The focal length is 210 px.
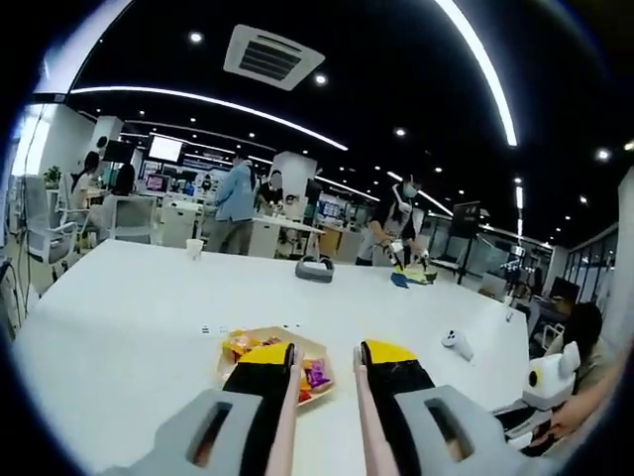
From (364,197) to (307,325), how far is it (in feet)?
17.72

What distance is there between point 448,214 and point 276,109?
16.534ft

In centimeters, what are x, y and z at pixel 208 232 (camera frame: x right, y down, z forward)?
(-144.4, -14.9, 235.3)

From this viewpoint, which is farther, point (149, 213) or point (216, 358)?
point (149, 213)

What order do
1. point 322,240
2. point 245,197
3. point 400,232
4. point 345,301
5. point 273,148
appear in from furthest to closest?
point 273,148 > point 322,240 > point 245,197 > point 400,232 > point 345,301

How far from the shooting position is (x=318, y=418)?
0.769ft

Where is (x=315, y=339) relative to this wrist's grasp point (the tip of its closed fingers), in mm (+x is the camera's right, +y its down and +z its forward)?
(-16, 176, 339)

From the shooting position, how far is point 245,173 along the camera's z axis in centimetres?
200.5

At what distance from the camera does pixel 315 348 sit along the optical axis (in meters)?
0.39

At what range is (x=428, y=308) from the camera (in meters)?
0.83

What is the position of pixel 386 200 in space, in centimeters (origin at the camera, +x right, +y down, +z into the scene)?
(50.7, -34.8, 159.5)

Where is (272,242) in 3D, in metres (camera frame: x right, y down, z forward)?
(-0.701, -0.027, 2.857)

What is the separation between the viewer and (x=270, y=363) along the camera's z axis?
8.4cm

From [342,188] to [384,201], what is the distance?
4.27 m

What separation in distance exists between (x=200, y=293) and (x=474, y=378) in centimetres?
78.0

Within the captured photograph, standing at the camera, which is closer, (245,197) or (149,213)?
(149,213)

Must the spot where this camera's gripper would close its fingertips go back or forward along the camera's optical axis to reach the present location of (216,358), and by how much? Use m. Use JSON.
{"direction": "forward", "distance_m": 0.178}

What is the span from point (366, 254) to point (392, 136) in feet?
9.65

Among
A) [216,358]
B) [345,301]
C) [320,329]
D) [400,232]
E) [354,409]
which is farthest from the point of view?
[400,232]

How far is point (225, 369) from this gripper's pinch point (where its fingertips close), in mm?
248

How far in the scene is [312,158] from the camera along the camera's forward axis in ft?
18.39

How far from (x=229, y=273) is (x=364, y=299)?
0.53m

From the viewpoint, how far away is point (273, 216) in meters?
3.76

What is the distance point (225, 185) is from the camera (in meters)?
1.93

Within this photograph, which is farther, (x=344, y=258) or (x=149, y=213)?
(x=344, y=258)

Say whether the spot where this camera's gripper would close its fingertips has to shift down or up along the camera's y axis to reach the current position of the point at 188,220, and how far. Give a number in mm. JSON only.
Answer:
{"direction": "up", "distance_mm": 336}

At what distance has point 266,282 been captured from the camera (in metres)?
0.74
